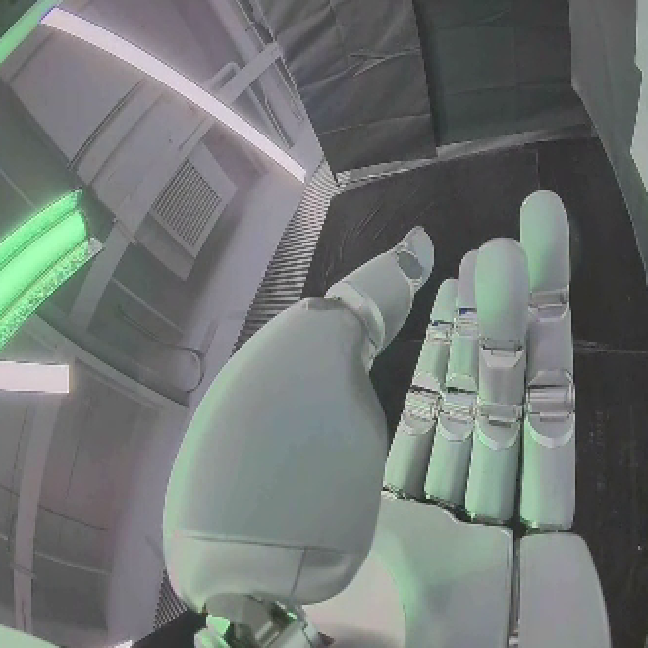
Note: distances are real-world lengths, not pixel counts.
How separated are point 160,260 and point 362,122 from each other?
147.7 centimetres

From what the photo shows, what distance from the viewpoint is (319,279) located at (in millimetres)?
1297

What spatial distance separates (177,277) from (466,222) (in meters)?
1.810

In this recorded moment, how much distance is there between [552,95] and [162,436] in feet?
9.284

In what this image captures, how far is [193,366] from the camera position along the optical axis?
179.6 cm

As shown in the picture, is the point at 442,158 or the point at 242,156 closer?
the point at 442,158

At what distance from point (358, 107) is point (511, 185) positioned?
2.706 ft

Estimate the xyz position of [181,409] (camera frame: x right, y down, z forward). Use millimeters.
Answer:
(-1028, 464, 1740)

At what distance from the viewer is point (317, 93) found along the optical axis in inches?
48.16

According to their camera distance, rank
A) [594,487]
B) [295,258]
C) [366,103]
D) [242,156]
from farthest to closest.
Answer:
[242,156]
[295,258]
[366,103]
[594,487]

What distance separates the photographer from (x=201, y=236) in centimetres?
184.3

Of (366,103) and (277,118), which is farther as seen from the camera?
(277,118)

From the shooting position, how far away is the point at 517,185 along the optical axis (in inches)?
35.93

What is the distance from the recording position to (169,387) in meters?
1.699

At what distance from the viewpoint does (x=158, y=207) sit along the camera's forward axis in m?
1.639

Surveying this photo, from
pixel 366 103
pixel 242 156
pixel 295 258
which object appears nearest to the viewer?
pixel 366 103

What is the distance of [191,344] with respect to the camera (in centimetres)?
179.7

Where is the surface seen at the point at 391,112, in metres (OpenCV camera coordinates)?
(0.315, -0.879, 1.188)

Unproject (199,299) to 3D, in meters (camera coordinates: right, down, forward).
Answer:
(-0.903, -0.148, 1.839)

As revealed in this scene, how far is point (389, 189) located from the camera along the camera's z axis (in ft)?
4.460

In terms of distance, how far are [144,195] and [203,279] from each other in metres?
0.629

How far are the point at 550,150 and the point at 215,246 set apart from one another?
216.4cm
